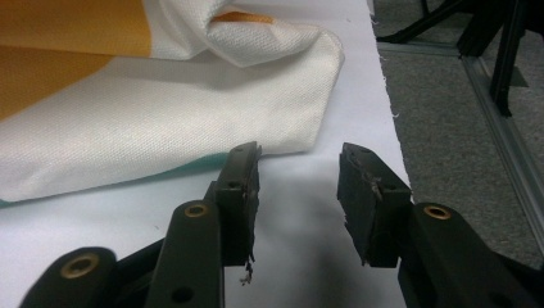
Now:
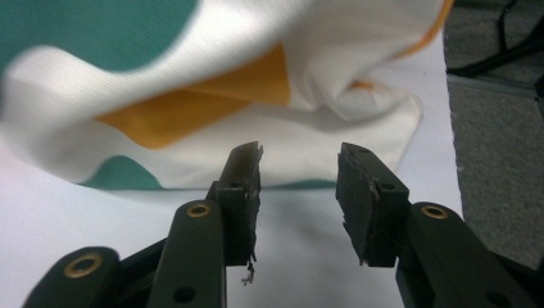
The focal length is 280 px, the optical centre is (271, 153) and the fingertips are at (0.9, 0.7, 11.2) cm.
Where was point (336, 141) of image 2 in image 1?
[238, 100]
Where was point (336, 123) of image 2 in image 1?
[236, 78]
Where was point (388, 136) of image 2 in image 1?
[304, 86]
